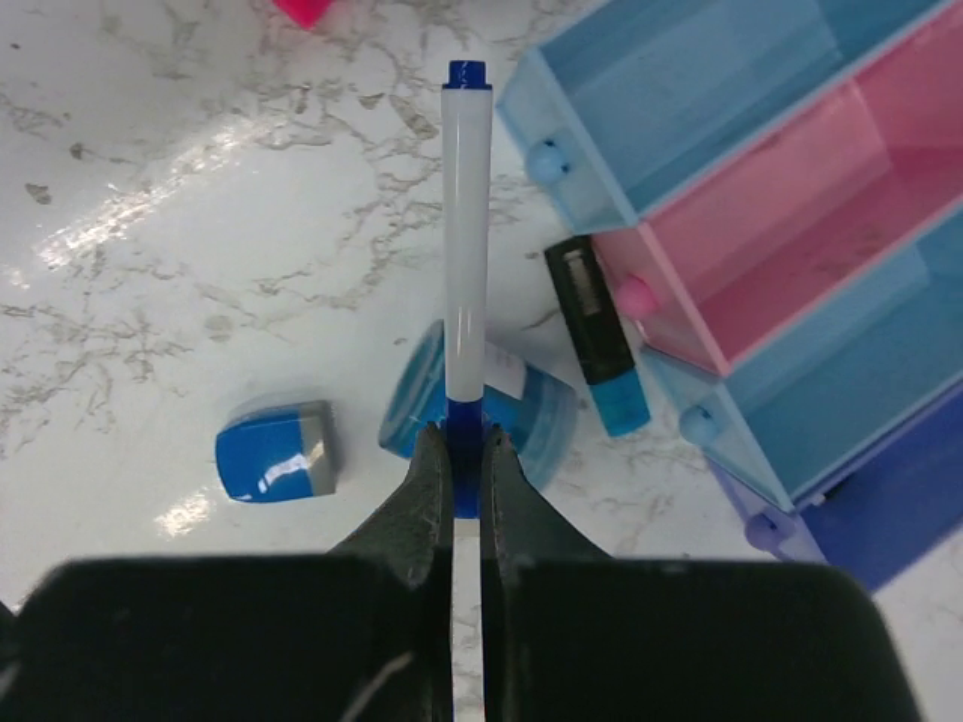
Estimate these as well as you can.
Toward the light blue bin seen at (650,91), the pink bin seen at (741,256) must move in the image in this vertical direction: up.
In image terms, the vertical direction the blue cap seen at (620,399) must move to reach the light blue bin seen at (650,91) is up.
